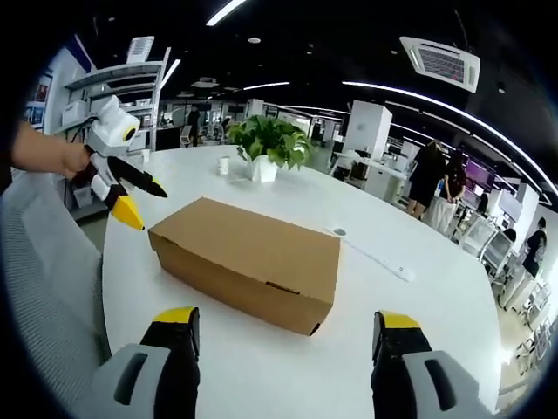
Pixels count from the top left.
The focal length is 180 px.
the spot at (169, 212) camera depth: 454 millimetres.
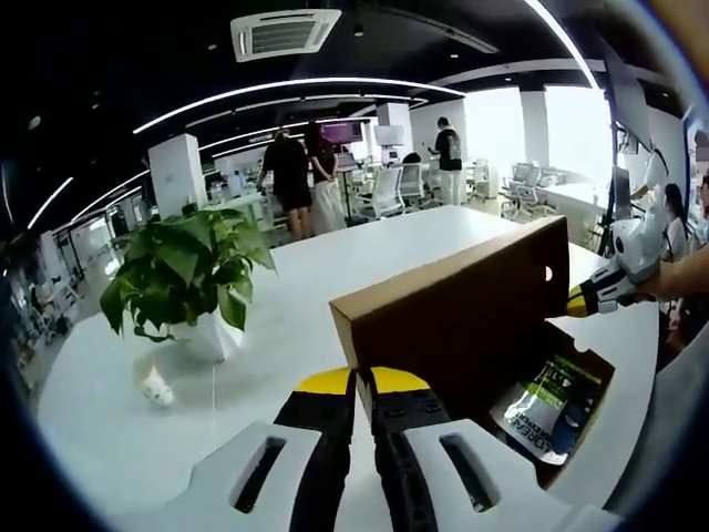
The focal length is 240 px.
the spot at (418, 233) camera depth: 884 millimetres.
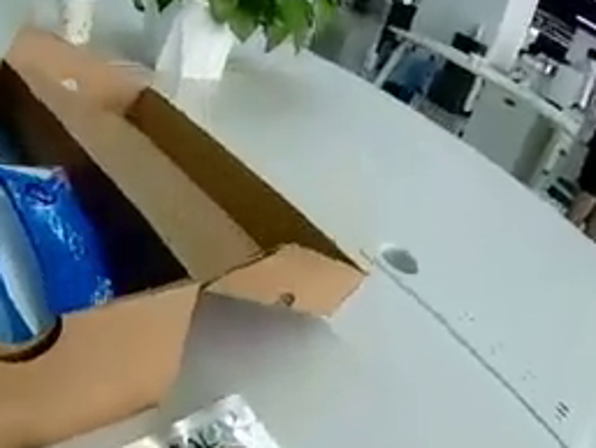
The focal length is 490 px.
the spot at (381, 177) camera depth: 637 millimetres.
